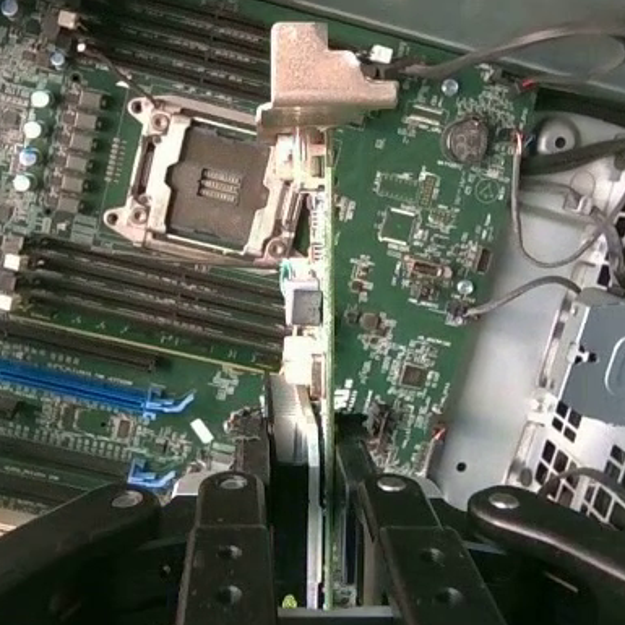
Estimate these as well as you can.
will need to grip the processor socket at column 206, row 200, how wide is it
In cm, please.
8.4 cm

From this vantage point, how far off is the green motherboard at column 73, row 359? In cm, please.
32.5 cm

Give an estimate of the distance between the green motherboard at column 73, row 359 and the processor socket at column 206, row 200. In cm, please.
10.6 cm

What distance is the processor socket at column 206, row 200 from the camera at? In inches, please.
12.4 in

